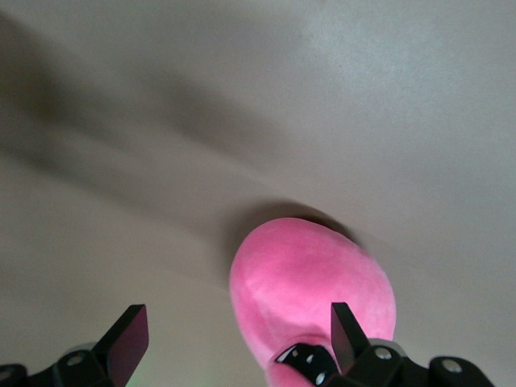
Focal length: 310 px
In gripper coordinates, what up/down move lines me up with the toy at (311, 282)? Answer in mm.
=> Move 24 mm down.
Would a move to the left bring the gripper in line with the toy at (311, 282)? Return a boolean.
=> False
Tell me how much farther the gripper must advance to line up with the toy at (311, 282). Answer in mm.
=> The toy at (311, 282): 92 mm.
